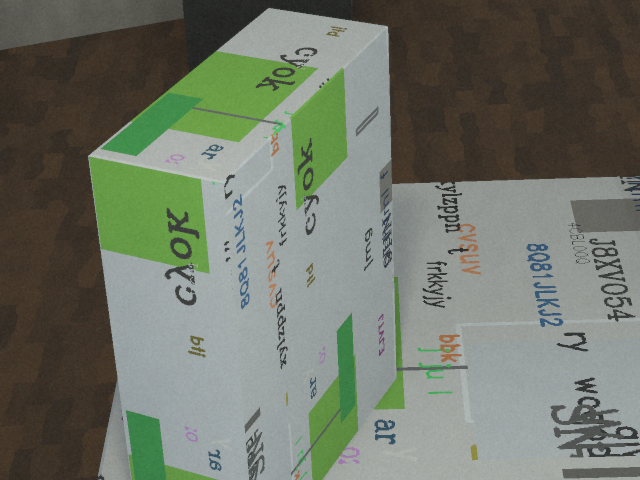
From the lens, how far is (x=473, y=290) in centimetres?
95.3

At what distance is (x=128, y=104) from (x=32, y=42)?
33.4 centimetres

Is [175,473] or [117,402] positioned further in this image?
[117,402]

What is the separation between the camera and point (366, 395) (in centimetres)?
84.5

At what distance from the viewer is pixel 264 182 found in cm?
68.5

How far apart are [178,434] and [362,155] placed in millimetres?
158

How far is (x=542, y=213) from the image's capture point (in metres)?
1.025

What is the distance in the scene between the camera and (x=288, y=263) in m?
0.723

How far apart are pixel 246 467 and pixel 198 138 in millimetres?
151

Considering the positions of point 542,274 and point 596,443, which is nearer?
point 596,443

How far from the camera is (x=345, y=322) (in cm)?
79.9

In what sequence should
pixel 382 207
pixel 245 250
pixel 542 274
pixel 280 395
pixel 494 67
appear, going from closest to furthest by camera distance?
pixel 245 250, pixel 280 395, pixel 382 207, pixel 542 274, pixel 494 67

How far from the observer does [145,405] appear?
0.736 m

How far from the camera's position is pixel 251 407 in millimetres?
717

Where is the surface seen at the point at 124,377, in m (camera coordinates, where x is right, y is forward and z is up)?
(-0.088, 0.733, -0.062)

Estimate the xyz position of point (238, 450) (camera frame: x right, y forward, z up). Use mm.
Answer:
(-36, 724, -93)

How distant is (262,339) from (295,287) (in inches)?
1.33

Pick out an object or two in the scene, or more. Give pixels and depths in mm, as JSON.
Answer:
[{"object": "box", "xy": [253, 254], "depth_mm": 689}]
